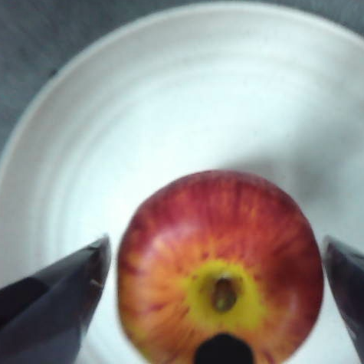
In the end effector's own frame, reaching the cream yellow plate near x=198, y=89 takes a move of 0.3 inches left, 2.1 inches up and 1.6 inches forward.
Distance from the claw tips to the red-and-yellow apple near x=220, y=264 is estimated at 1.4 inches.
